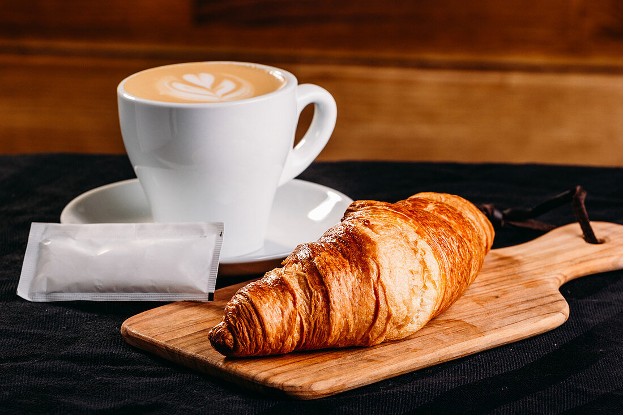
How broad is the white coffee cup at (223, 154)? A rough figure will do.
About 10 cm across.

Estimate which is larger: the coffee foam at (203, 82) or the croissant at (362, 279).
The croissant is physically larger.

In the actual world, the white paper packet at (120, 261) is how far from the coffee foam at (203, 82)? A rough figure will do.
12 cm

Could you tell me how far apart the croissant at (362, 279) and the white saucer at (282, 234) really are? A rough figure will do.
My estimate is 13 cm.

Tell me how long the cup rim at (247, 100) is, end to end. A rough figure will do.
Approximately 9 cm.

